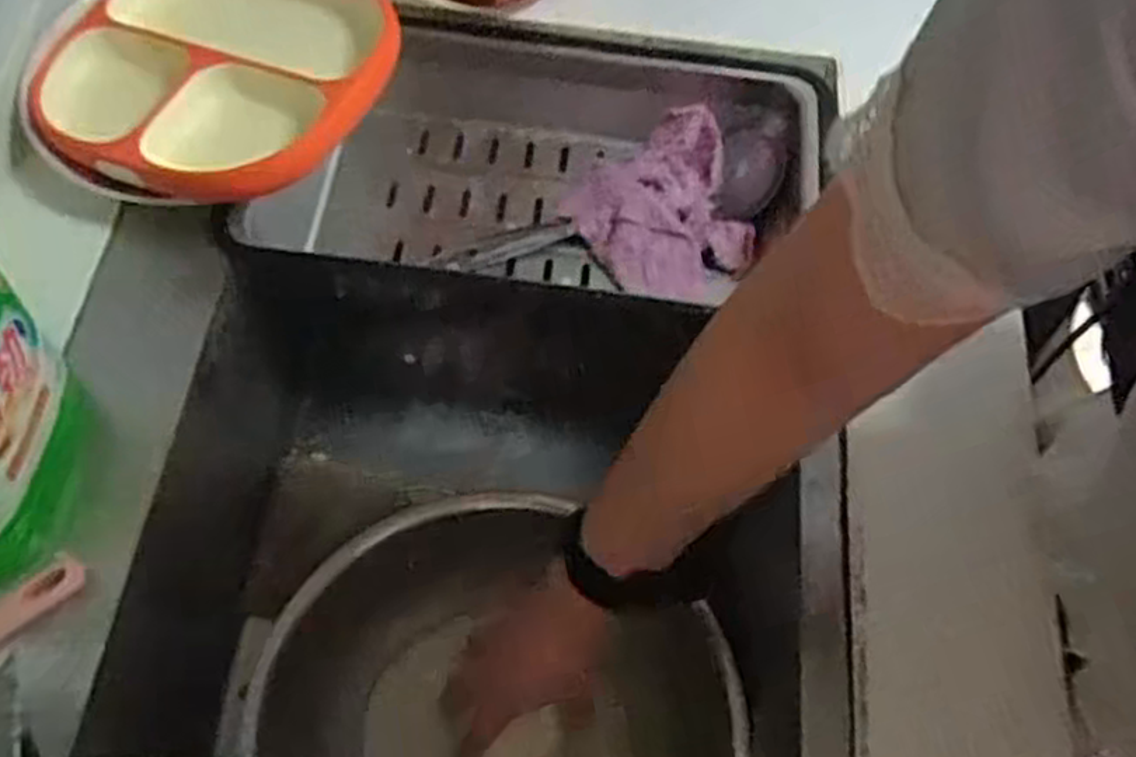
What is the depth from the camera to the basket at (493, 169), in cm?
69.6
